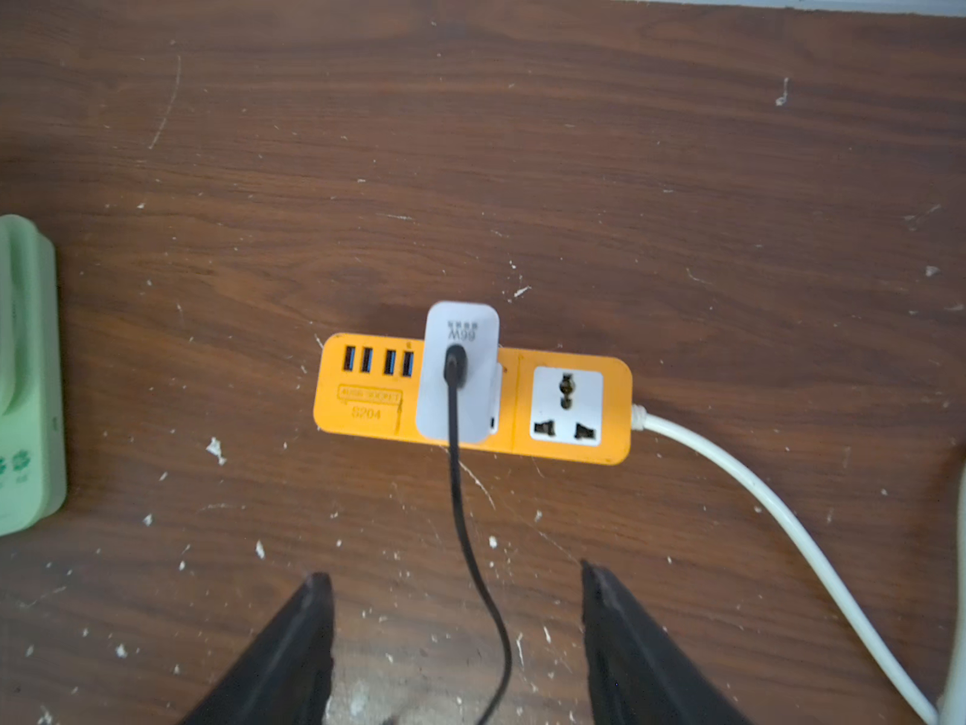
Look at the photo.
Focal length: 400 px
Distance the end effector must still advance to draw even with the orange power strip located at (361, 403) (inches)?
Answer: 4.6 in
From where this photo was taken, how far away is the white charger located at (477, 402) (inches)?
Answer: 6.0 in
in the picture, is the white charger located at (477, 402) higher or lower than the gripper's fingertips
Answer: Higher
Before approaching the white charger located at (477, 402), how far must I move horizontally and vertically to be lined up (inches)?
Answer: 0.4 in right and 0.3 in up
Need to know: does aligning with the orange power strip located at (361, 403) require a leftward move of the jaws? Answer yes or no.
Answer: Yes
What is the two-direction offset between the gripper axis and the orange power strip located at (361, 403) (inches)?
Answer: 1.8 in left and 0.9 in down
